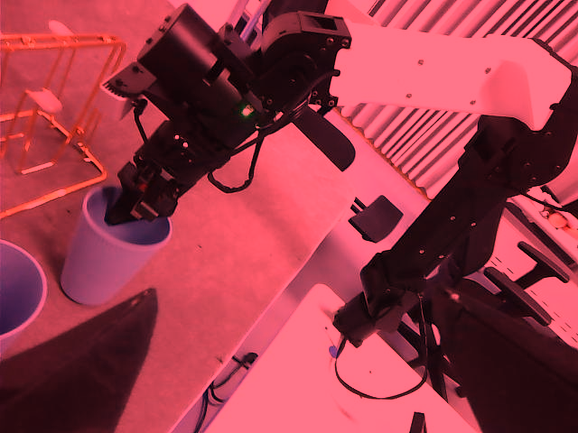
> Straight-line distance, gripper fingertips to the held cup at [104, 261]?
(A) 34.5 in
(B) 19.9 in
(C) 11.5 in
(C)
